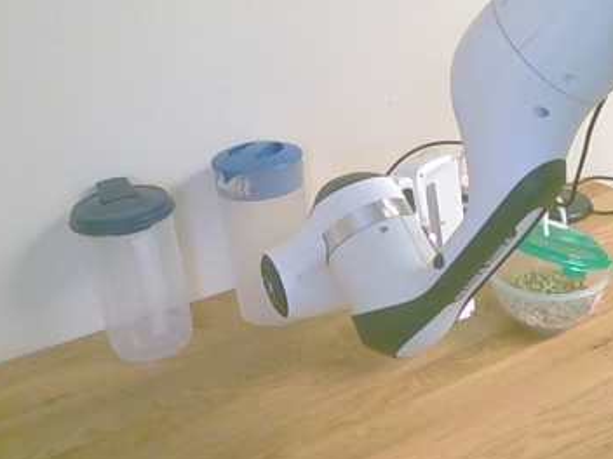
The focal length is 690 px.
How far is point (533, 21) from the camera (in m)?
0.447
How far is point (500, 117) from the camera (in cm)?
48.9
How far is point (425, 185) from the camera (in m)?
0.783
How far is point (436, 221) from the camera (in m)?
0.800
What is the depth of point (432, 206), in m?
0.796
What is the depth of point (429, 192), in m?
0.791
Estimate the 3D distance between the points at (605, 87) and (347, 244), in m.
0.271
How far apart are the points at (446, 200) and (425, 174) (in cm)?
4.9
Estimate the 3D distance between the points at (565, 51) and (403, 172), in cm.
36.3
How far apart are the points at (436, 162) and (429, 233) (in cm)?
8.2
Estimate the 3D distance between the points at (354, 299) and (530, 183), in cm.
21.1
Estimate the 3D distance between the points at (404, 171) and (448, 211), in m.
0.071
